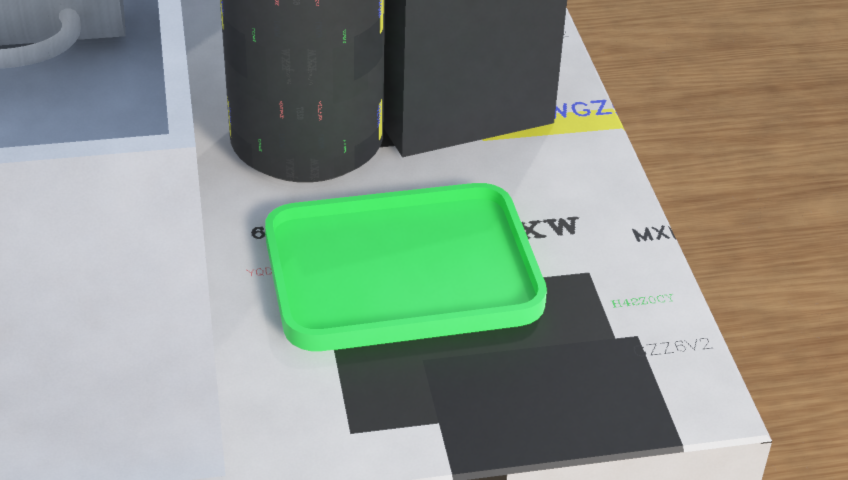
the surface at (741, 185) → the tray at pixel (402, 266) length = 1.539 m
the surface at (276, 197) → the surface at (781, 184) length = 1.546 m
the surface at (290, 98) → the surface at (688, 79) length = 1.733 m
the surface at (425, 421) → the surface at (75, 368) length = 0.157 m
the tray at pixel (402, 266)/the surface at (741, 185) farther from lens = the surface at (741, 185)
